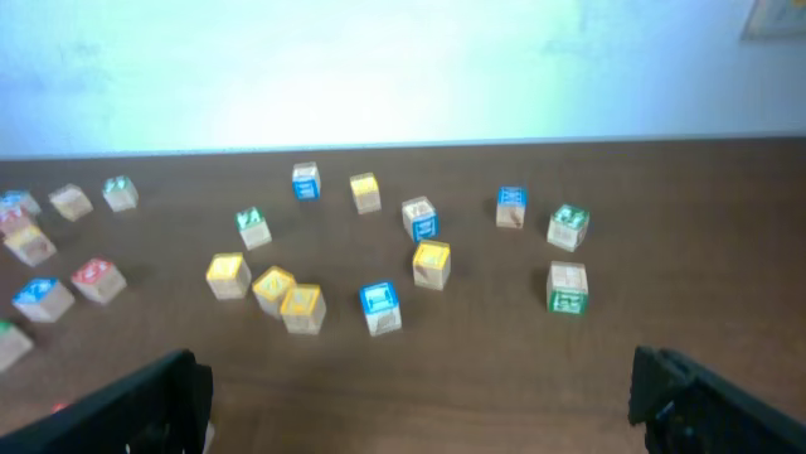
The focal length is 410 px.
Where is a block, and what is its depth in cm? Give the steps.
Location: (379, 296)
Edges: (375, 284), (388, 331)
Size in pixels = sqrt((388 - 375)^2 + (331 - 284)^2) = 49 px
True size: about 4.3 cm
Depth = focal length * true size / size in pixels = 410 * 4.3 / 49 = 36.0 cm
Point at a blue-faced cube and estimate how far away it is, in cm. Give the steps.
Location: (306, 182)
Edges: (306, 163), (306, 199)
Size in pixels = 199 - 163 = 36 px
True size: about 5.1 cm
Depth = focal length * true size / size in pixels = 410 * 5.1 / 36 = 58.1 cm
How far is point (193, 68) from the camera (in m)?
0.591
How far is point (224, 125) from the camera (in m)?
0.648
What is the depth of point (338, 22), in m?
0.531
